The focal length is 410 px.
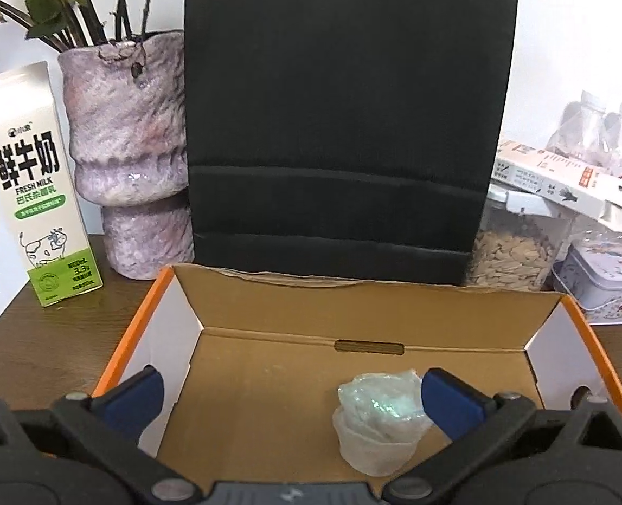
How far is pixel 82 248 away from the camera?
353 millimetres

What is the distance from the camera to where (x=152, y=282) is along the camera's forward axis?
0.40m

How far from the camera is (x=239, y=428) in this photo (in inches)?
10.30

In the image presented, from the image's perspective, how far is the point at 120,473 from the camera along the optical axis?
5.9cm

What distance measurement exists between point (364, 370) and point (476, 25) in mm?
282

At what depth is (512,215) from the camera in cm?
35.0

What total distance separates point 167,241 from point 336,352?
19.9 cm

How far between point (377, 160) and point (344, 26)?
110mm

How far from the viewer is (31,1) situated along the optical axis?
233 mm

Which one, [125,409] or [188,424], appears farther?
[188,424]

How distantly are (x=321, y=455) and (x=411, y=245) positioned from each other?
198mm

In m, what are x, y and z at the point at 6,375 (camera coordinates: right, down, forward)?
(-0.270, 0.107, 0.273)

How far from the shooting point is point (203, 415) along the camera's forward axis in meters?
0.27

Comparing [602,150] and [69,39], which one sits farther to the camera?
[602,150]

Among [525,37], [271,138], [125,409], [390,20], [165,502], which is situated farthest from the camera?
[525,37]

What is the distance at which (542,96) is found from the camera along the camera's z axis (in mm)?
376

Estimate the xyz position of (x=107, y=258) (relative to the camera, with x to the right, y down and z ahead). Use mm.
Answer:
(-234, 5, 425)

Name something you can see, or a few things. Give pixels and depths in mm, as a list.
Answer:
- box (437, 315): 311 mm
